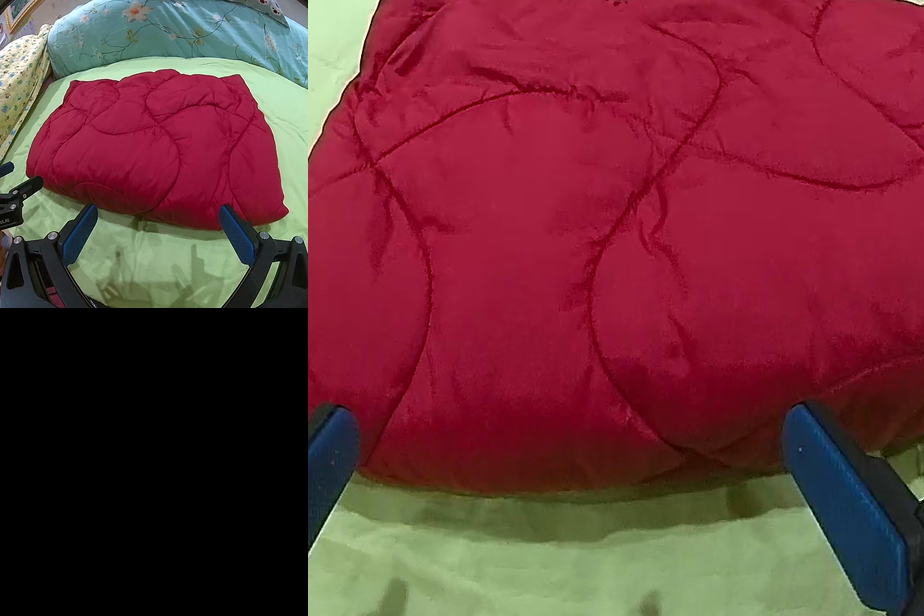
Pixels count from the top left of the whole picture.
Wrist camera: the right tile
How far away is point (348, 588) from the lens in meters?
0.191

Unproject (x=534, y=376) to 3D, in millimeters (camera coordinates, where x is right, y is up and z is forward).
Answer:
(-26, -23, 162)

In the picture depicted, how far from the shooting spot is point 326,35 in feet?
1.277

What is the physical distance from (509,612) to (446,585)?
32mm

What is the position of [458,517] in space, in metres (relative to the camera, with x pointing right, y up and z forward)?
(-0.071, -0.100, 0.215)

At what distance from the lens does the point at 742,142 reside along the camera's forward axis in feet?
0.651

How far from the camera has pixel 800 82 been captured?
218mm

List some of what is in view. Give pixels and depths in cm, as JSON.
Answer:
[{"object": "folded red quilt", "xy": [678, 231], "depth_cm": 17.7}]

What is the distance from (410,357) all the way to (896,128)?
237 millimetres

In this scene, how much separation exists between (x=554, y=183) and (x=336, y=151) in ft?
0.380

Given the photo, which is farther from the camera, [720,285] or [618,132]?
[618,132]

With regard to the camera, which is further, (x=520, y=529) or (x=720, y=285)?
(x=520, y=529)

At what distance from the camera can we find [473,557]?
20.7 cm

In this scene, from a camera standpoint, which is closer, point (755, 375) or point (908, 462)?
point (755, 375)

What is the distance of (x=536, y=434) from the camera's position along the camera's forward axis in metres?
0.165

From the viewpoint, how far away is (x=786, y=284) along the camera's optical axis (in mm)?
164

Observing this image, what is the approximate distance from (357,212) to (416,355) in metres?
0.073

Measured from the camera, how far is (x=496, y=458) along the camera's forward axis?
0.169 meters
